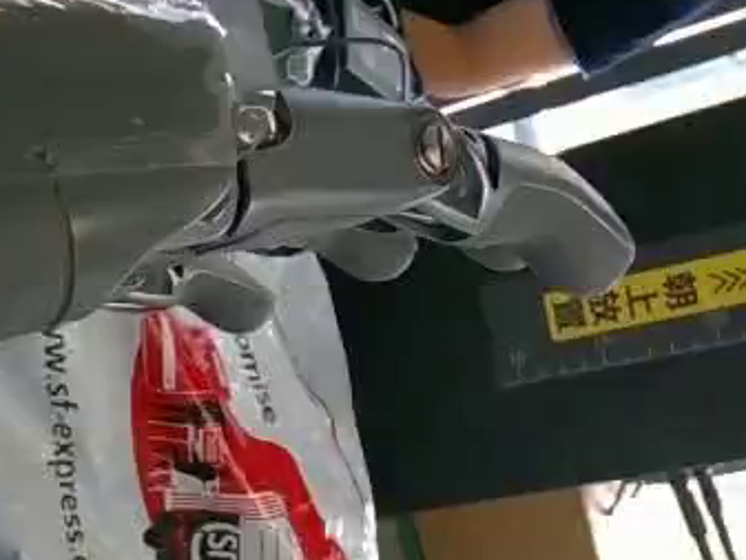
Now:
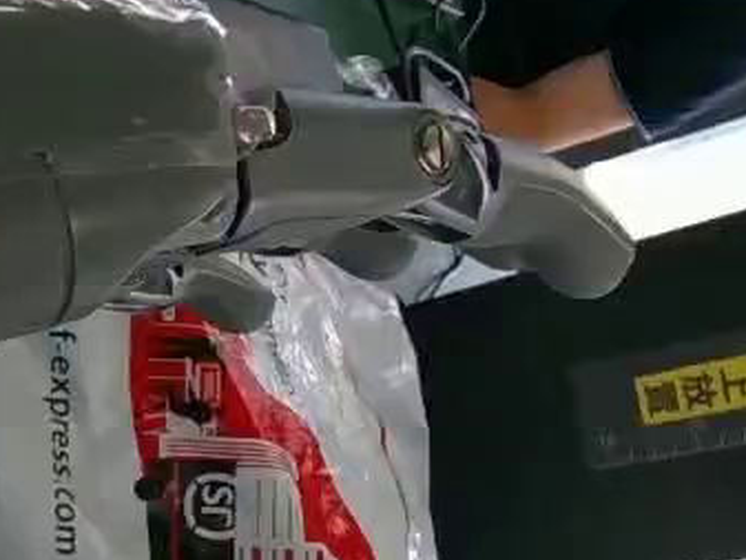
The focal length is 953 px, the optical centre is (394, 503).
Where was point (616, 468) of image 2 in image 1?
[527, 385]
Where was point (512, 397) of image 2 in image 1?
[426, 314]
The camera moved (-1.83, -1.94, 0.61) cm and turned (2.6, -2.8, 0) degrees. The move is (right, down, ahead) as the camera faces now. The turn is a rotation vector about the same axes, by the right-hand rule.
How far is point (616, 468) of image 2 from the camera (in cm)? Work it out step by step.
In image 1: (527, 385)
Lens distortion: small
With the camera's turn undone = (527, 385) rotated by (-2.6, 2.8, 0) degrees = (574, 428)
Shift in x = 574 - 616 = -42 px
Pixels from centre = 574 - 394 = 180 px
Depth = (focal length * move right - pixels from centre * move ahead) / shift = (953 * (-1.83) - 180 * 0.61) / (-42) = (-1743.99 - 109.8) / (-42) = -1853.79 / (-42) = 44.1 cm
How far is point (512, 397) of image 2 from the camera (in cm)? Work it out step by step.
In image 1: (426, 314)
Lens distortion: small
With the camera's turn undone = (426, 314) rotated by (-2.6, 2.8, 0) degrees = (472, 358)
Shift in x = 472 - 512 = -40 px
Pixels from centre = 472 - 394 = 78 px
Depth = (focal length * move right - pixels from centre * move ahead) / shift = (953 * (-1.83) - 78 * 0.61) / (-40) = (-1743.99 - 47.58) / (-40) = -1791.57 / (-40) = 44.8 cm
